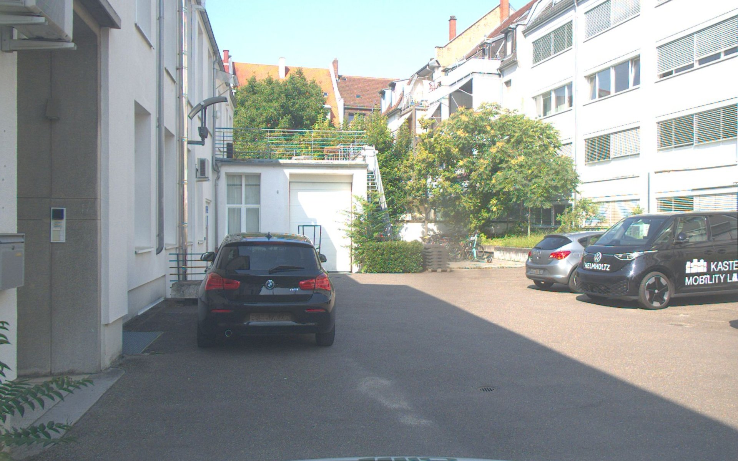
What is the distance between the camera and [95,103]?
20.6 ft

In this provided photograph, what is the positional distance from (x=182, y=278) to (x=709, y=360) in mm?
10893

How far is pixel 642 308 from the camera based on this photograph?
490 inches

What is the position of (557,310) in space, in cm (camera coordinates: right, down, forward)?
(350, 153, 1187)

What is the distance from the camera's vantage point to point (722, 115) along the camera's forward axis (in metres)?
27.7

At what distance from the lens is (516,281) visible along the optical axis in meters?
18.9

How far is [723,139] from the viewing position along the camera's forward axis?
76.3 ft

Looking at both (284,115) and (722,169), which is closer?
(722,169)

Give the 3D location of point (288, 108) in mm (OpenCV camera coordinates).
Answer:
(-7319, -9562, 52708)

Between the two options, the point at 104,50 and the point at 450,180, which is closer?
the point at 104,50

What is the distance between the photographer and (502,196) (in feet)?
102

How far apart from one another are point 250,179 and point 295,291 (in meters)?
16.9

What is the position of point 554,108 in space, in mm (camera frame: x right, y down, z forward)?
(10022, -6306, 34676)

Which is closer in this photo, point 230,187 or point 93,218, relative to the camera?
point 93,218

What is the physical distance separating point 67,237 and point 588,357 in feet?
19.9

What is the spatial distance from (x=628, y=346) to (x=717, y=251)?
19.4 ft

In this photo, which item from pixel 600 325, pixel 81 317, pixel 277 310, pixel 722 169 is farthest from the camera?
pixel 722 169

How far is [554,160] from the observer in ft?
99.4

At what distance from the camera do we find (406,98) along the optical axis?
5231cm

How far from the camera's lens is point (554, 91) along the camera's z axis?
34.7 meters

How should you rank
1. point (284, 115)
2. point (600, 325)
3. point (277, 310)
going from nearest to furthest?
point (277, 310) → point (600, 325) → point (284, 115)

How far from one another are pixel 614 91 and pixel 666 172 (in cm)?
542

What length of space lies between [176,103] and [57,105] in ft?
28.1
